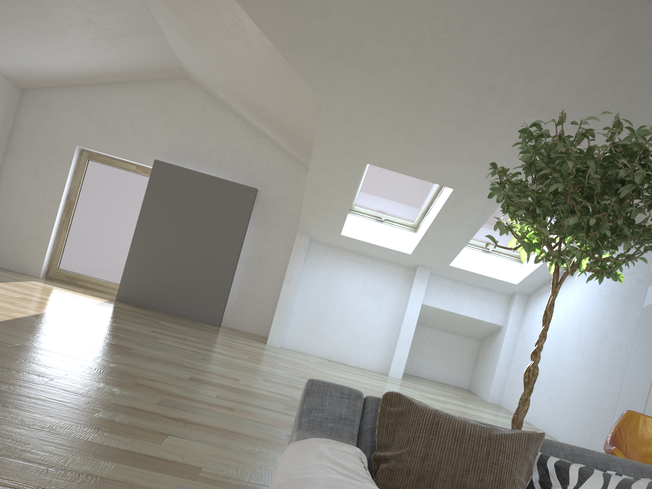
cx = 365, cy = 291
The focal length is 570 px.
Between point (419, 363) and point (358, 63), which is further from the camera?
point (419, 363)

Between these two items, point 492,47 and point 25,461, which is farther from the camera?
point 492,47

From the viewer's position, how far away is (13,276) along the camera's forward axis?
8094mm

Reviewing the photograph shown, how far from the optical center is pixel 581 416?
248 inches

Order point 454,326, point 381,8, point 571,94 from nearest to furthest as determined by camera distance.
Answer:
point 381,8
point 571,94
point 454,326

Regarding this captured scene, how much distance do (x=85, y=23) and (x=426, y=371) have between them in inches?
273

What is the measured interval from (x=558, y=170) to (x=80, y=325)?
5.10m

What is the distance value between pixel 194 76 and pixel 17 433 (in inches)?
287

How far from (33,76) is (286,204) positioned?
4100 millimetres

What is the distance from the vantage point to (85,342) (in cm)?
490

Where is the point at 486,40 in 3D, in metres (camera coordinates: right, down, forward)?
(0.97, -2.00, 4.50)

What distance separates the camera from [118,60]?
8.10m

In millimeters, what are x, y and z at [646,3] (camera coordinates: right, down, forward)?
(1962, -2006, 3939)

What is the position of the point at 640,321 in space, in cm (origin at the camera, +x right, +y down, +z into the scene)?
(278, 31, 570)

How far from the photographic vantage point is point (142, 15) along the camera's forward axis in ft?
22.7

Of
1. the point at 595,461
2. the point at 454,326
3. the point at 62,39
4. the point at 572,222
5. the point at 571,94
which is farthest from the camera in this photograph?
the point at 454,326

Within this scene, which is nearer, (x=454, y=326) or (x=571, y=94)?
(x=571, y=94)

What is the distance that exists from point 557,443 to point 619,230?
85 centimetres

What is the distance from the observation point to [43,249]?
883cm

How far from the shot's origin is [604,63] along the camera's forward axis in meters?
4.47

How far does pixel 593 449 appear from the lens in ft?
19.4

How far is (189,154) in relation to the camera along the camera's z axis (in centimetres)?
903

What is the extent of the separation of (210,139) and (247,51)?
3.59 m
